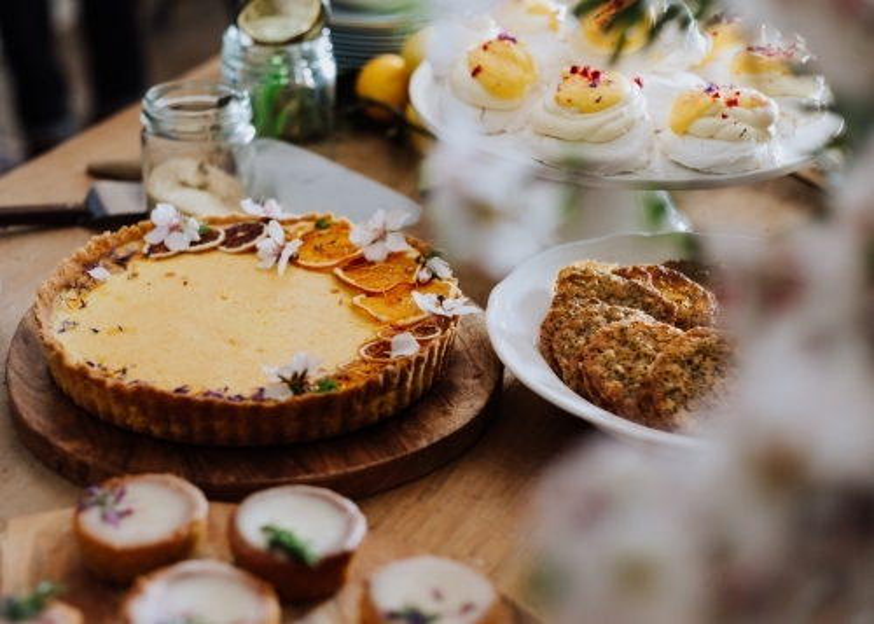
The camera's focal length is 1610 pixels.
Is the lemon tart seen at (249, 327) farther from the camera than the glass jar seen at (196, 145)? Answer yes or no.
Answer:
no
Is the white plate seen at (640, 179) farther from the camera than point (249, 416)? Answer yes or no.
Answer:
yes
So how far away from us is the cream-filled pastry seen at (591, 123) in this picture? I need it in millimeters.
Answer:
1056 millimeters
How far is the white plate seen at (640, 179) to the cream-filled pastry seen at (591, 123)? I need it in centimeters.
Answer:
4.9 centimeters
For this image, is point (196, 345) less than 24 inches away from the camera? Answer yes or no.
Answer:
no
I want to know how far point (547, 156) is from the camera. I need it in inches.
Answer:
41.7 inches
